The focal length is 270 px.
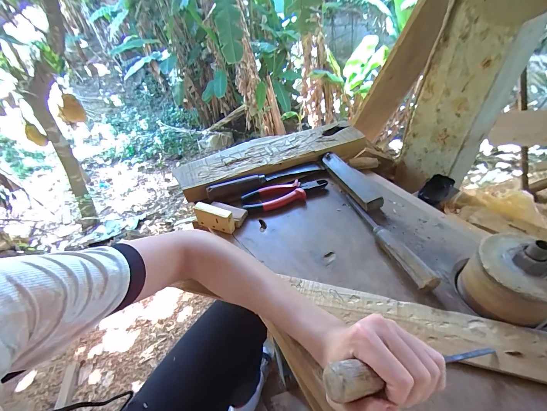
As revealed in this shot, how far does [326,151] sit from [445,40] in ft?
1.107

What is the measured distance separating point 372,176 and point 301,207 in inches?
7.87

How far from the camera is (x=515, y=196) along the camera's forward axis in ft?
1.834

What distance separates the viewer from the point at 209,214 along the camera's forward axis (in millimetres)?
503

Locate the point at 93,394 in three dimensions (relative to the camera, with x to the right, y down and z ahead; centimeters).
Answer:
(-67.6, 71.0, 100.6)

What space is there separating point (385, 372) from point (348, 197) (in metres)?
0.372

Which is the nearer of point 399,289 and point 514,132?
point 399,289

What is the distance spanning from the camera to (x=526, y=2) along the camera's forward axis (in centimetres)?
44.4

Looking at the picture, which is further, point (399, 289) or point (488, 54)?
point (488, 54)

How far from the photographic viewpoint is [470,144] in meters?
0.649

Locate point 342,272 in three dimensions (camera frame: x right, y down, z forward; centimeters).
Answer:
(11.0, 10.7, 42.7)

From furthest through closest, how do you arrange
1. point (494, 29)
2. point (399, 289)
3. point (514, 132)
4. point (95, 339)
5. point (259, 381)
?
point (514, 132)
point (95, 339)
point (259, 381)
point (494, 29)
point (399, 289)

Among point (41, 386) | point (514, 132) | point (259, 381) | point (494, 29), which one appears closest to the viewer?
point (494, 29)

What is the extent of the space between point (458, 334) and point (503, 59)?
1.701 feet

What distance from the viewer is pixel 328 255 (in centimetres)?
45.7

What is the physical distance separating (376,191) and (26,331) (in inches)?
21.64

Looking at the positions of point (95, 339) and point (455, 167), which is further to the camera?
point (95, 339)

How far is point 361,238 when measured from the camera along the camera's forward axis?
0.475m

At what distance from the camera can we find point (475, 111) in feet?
1.910

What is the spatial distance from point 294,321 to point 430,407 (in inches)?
6.80

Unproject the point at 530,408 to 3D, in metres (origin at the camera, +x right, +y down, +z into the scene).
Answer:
(0.275, 0.217, 0.286)

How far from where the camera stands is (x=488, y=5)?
0.484 meters

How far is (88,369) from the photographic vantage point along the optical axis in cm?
109.3
